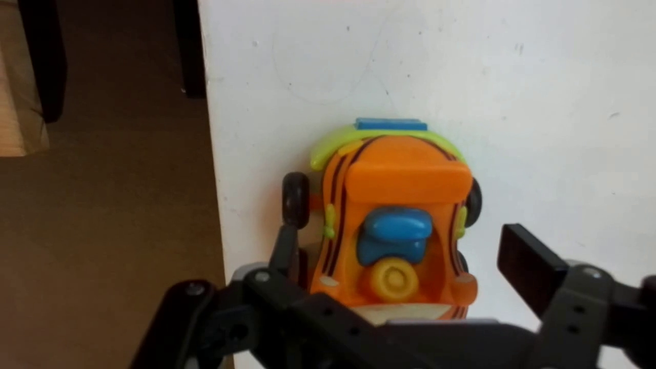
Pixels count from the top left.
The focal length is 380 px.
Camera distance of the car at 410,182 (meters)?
Approx. 0.138 meters.

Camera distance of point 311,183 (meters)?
Approx. 0.191 meters.

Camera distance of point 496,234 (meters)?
Approx. 0.209 meters.

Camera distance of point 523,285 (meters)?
Approx. 0.141 meters.

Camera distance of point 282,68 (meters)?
Approx. 0.173 meters.

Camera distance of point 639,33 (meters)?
Approx. 0.179 meters.

